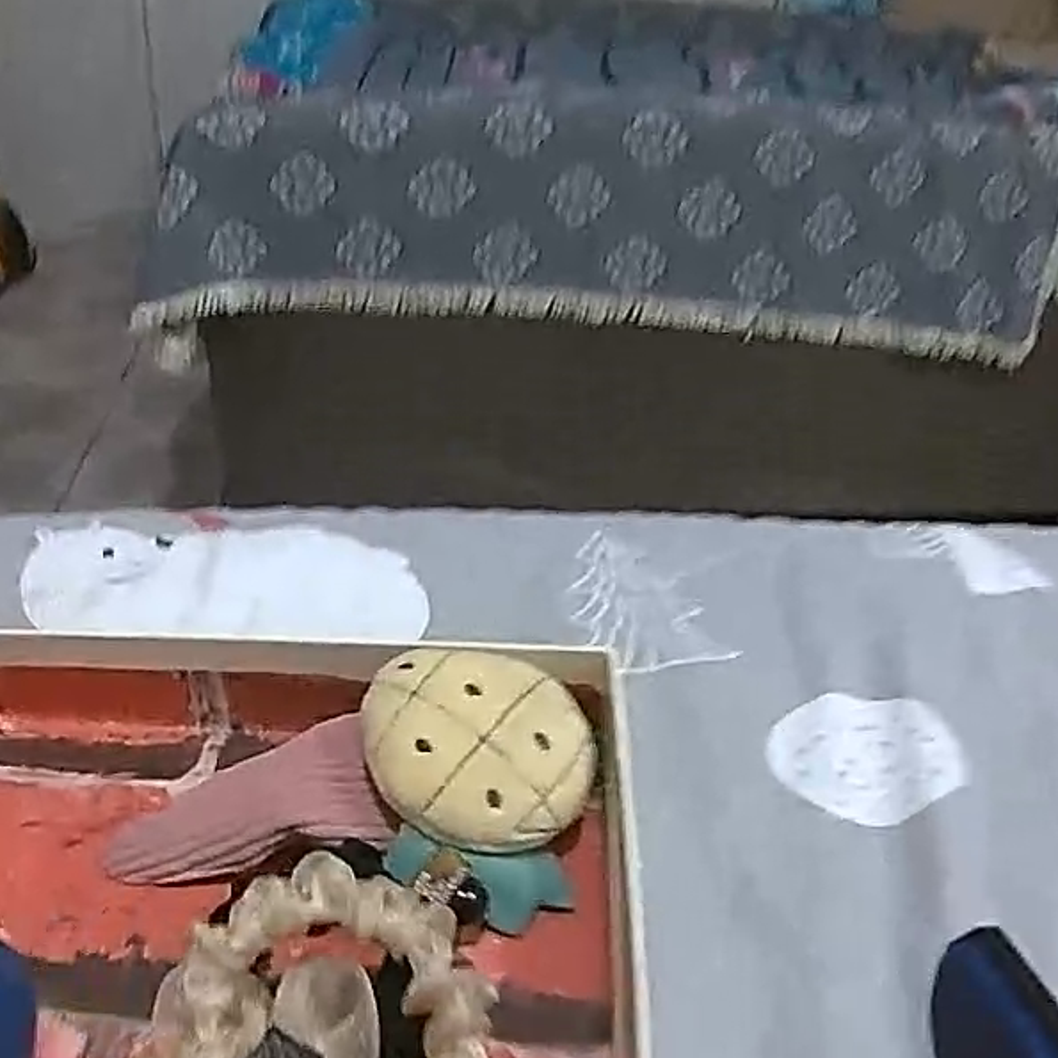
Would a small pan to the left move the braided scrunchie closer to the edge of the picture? No.
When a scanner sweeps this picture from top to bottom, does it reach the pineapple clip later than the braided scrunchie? No.
